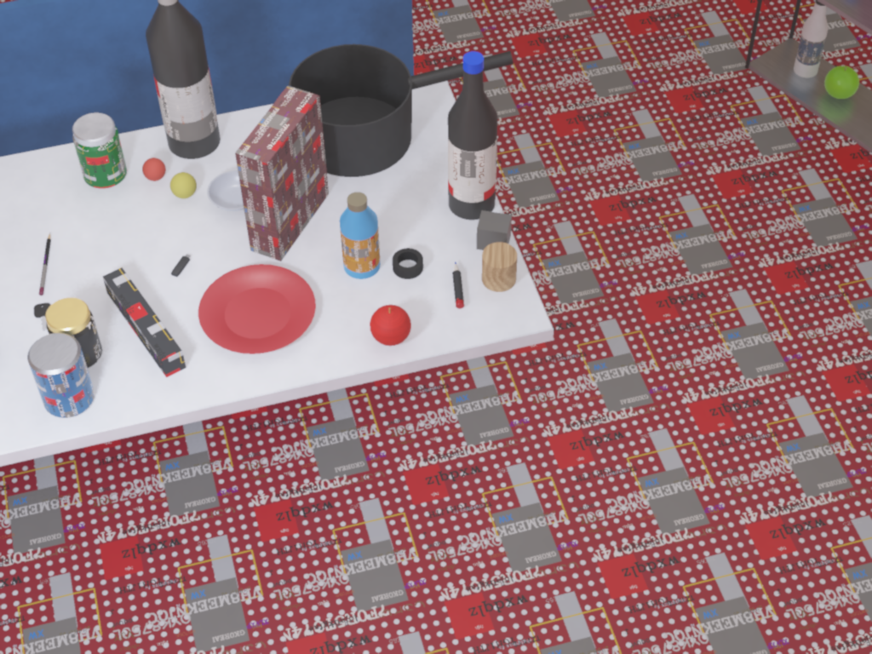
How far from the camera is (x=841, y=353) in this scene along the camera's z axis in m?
3.212

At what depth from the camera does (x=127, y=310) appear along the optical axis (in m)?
2.209

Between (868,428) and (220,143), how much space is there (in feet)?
4.862

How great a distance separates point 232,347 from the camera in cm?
219.7

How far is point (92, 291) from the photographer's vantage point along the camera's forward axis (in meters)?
2.287

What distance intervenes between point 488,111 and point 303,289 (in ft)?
1.269

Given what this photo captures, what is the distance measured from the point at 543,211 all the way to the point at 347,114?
3.432 feet

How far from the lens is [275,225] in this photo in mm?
2258

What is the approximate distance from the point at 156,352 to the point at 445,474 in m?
1.000

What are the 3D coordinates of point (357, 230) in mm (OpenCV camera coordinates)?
(-117, -144, 2216)

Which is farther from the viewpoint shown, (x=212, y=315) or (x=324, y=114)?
(x=324, y=114)

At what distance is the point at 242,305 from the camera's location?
2261 millimetres

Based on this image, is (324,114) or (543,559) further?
(543,559)

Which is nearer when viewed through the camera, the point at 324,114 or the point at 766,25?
the point at 324,114

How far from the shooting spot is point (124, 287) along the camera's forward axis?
223.8 cm

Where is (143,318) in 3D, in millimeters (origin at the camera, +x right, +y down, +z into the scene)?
(-432, -12, 2198)

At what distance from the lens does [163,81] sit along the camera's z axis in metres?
2.346
